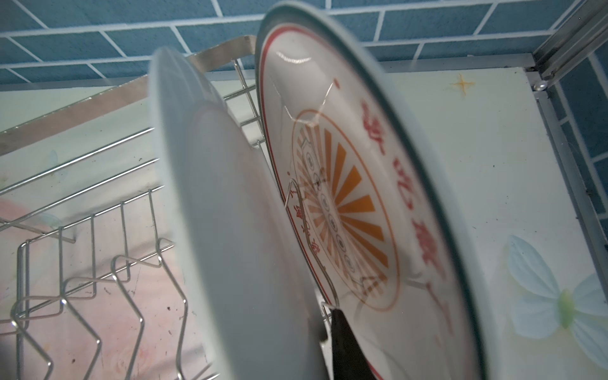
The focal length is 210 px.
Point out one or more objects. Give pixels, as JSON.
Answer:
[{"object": "sunburst plate", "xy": [348, 203]}]

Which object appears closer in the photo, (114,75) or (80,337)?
(80,337)

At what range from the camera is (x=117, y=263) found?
22.4 cm

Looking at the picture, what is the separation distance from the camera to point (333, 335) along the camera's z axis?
0.238 feet

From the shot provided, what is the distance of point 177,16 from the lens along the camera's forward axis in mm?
248

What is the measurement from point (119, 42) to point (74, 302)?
293mm

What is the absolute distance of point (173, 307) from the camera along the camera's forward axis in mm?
209

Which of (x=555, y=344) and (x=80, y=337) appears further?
(x=80, y=337)

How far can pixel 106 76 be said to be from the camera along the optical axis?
32.5 cm

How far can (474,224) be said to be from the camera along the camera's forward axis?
0.715ft

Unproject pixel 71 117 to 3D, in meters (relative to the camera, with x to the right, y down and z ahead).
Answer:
(-0.158, -0.051, 0.142)

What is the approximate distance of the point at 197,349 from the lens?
19.8 centimetres

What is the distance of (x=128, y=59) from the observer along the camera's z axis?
0.977 feet

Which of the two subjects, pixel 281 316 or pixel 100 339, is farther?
pixel 100 339

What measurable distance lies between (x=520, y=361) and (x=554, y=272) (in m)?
0.086

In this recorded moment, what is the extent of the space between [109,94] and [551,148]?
0.414 meters

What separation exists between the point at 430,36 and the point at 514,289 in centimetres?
28.6

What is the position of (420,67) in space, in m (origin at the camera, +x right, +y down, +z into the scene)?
(0.153, -0.170, 0.295)
